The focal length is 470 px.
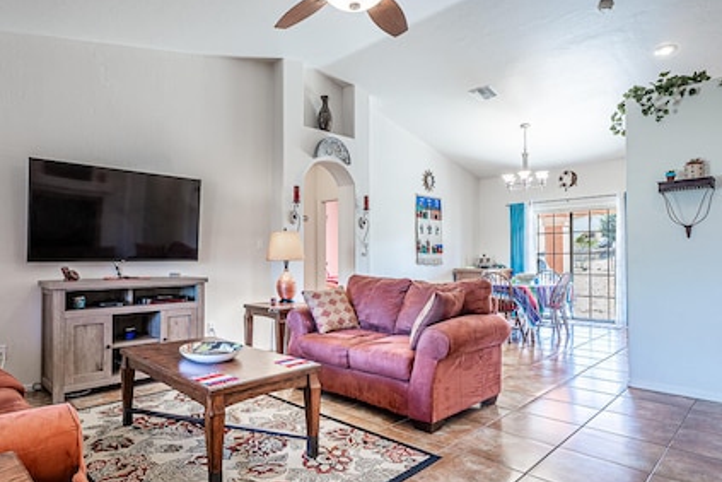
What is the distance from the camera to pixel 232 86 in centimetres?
491

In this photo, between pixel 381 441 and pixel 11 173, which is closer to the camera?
pixel 381 441

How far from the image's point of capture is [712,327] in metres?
3.66

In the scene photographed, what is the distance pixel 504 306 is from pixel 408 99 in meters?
2.88

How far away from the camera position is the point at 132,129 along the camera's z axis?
4.21 meters

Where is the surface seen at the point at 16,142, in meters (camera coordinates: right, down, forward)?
(-2.72, -0.77, 3.57)

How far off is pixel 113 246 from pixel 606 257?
280 inches

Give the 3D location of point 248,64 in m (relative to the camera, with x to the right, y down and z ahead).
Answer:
(-1.23, -1.90, 5.02)

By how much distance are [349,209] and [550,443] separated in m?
3.66

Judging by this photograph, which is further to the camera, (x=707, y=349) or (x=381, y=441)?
(x=707, y=349)

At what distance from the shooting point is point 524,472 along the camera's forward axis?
2403 millimetres

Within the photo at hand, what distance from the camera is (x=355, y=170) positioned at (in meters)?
5.78

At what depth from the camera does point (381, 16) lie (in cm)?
287

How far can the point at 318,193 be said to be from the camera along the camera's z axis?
749cm

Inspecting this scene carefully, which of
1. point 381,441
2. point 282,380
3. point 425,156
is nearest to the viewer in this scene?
point 282,380

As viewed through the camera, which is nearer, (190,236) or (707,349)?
(707,349)

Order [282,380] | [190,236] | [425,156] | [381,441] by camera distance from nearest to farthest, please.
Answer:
[282,380]
[381,441]
[190,236]
[425,156]

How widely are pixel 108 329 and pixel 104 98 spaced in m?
2.02

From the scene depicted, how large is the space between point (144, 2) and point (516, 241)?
6.75m

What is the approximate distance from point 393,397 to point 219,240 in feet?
8.60

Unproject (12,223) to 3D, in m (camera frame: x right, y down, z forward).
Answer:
(-2.73, -0.14, 3.54)

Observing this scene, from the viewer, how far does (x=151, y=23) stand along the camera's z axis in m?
3.71

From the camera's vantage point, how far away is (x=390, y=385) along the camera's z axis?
308 centimetres
